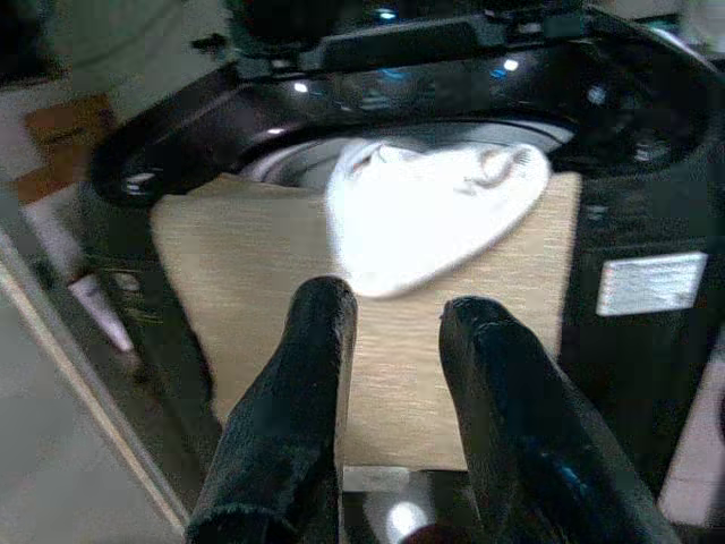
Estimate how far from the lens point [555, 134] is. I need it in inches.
Roughly 23.0in.
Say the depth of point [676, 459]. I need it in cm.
Roughly 45.9cm.
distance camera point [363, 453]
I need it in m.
Roughly 0.446m.
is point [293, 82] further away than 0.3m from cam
Yep.
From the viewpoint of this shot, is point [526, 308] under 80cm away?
Yep.
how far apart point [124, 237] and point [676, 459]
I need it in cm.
Roughly 58.5cm.
